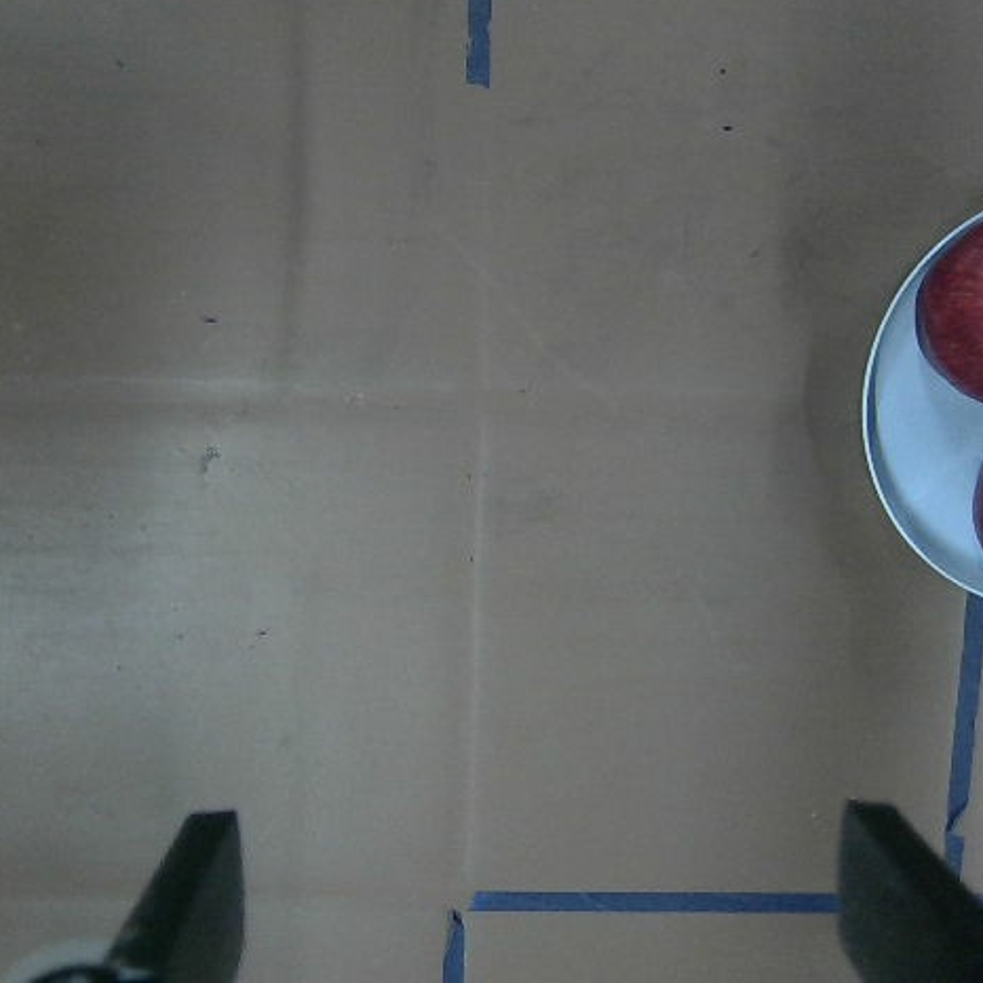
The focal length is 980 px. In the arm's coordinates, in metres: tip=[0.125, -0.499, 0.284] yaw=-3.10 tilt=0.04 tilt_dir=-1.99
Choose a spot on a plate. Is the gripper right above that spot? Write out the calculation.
Plate: at (929, 435)
Where the gripper would land: (482, 568)
Error right in the picture ≈ 0.199 m
Error up in the picture ≈ 0.056 m
Picture right, in the arm's axes = (cos(yaw), sin(yaw)) = (cos(-3.10), sin(-3.10)) = (-0.999, -0.042)
Picture up, in the arm's axes = (-sin(yaw), cos(yaw)) = (0.042, -0.999)
Move = error right × picture right + error up × picture up = 0.199 × (-0.999, -0.042) + 0.056 × (0.042, -0.999) = (-0.196, -0.064) m
Goal = tip + move = (0.125, -0.499) + (-0.196, -0.064) = (-0.071, -0.563) m
Distance to move = √((-0.196)² + (-0.064)²) = 0.206 m
Lined up (within 0.02 m)? 0.206 ≥ 0.02, so no
